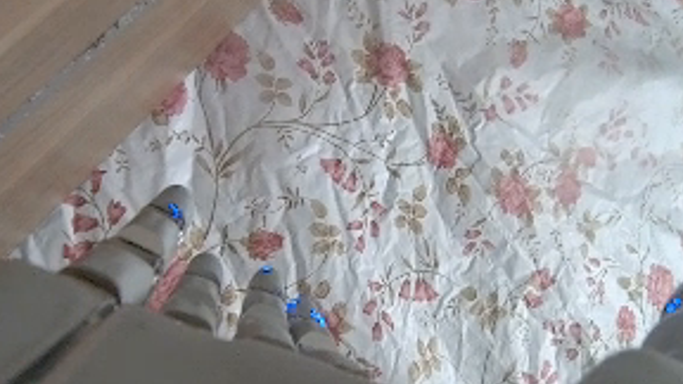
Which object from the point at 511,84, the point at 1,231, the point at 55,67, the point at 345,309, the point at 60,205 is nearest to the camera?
the point at 55,67

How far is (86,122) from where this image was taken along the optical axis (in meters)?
0.436

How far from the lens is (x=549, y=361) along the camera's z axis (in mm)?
730

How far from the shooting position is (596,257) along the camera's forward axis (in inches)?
31.36

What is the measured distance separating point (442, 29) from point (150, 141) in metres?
0.412

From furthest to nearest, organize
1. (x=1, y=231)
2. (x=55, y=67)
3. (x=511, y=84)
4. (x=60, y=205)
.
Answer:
(x=511, y=84), (x=60, y=205), (x=1, y=231), (x=55, y=67)

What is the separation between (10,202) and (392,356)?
1.446 feet

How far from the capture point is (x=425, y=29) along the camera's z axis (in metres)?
0.736

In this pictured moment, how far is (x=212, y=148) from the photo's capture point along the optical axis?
24.85 inches

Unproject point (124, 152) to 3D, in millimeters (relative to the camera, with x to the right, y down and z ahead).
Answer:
(-240, -39, 590)

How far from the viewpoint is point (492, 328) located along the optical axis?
71.2 cm

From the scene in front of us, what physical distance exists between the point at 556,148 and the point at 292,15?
41.1 centimetres

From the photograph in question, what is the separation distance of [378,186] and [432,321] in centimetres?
18.1

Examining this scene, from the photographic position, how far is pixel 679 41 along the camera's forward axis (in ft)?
2.972

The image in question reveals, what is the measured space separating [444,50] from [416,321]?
0.344 meters

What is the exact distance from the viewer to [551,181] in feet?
2.504

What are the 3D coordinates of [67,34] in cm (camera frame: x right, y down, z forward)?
(-15.1, -8.0, 29.8)

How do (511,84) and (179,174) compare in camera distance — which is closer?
(179,174)

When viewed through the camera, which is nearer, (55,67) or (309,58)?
(55,67)

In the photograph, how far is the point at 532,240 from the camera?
73.6cm

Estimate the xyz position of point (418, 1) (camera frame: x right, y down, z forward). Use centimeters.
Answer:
(10.6, -24.0, 73.5)

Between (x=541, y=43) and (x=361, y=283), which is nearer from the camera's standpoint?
(x=361, y=283)

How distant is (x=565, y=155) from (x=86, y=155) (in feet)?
2.066
